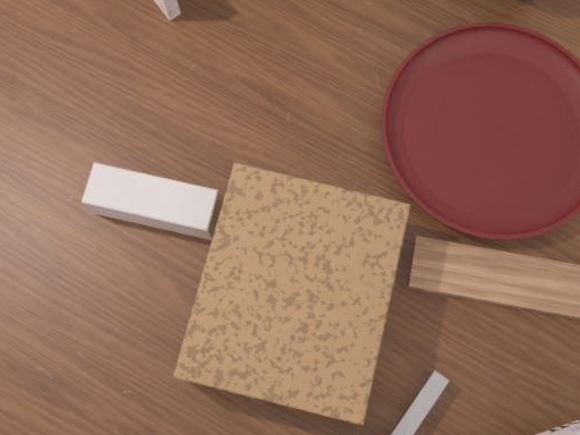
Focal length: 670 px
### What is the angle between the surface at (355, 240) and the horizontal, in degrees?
around 0 deg

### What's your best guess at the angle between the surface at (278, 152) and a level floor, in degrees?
around 0 deg

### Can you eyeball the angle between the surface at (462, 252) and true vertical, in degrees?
around 90 deg

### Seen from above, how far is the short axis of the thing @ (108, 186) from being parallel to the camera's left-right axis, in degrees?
around 76 deg

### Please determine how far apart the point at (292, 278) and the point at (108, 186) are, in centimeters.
around 12.3cm

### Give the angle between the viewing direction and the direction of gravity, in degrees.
around 15 deg

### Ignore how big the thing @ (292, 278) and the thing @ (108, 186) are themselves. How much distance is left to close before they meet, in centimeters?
around 0.6cm

